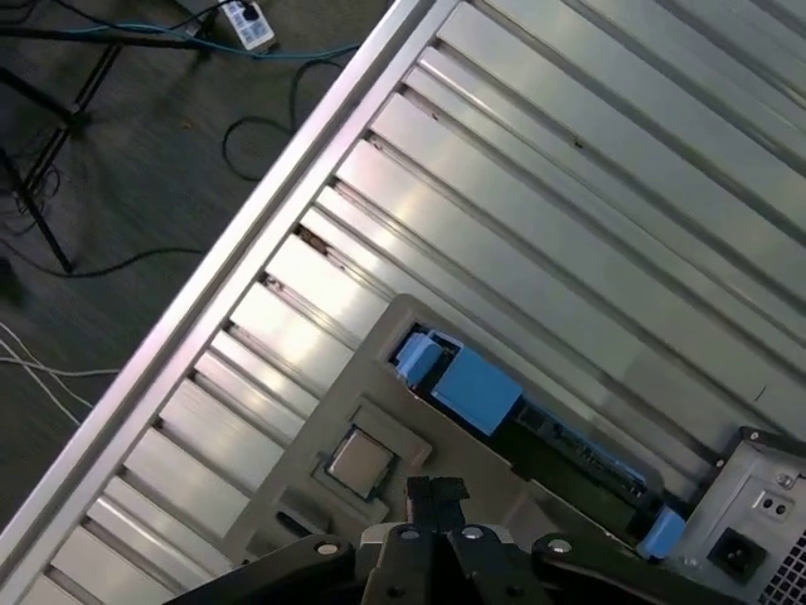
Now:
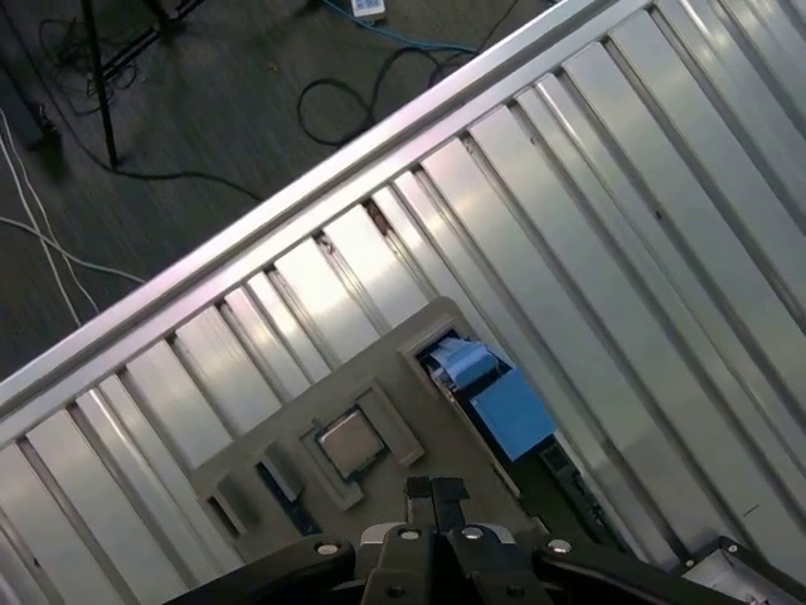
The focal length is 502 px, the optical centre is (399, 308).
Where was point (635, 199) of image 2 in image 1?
[551, 138]
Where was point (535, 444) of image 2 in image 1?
[507, 412]
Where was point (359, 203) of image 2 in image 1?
[291, 232]
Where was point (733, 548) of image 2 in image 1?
[755, 436]
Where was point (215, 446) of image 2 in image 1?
[236, 511]
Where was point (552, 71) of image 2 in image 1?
[430, 44]
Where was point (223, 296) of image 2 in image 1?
[193, 366]
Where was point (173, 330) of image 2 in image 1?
[157, 415]
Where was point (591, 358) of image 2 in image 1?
[561, 303]
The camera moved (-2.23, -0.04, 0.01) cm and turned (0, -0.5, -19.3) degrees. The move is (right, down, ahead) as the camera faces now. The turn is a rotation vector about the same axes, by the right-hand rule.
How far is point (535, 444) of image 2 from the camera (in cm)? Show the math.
In image 1: (507, 412)
Lens distortion: small
Corrected for the turn = (507, 412) rotated by (0, 0.5, 19.3) degrees = (471, 443)
Disparity in x = 471 - 535 = -64 px
Pixels from centre = 471 - 399 = 72 px
Depth = (focal length × move right - pixels from centre × move ahead) / disparity = (502 × (-2.23) - 72 × 0.01) / (-64) = (-1119.46 - 0.72) / (-64) = -1120.18 / (-64) = 17.5 cm
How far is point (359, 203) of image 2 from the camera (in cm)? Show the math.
In image 1: (291, 232)
Lens distortion: small
Corrected for the turn = (291, 232) rotated by (0, 0.5, 19.3) degrees = (327, 201)
Disparity in x = 327 - 359 = -32 px
Pixels from centre = 327 - 399 = -72 px
Depth = (focal length × move right - pixels from centre × move ahead) / disparity = (502 × (-2.23) - (-72) × 0.01) / (-32) = (-1119.46 - (-0.72)) / (-32) = -1118.74 / (-32) = 35.0 cm
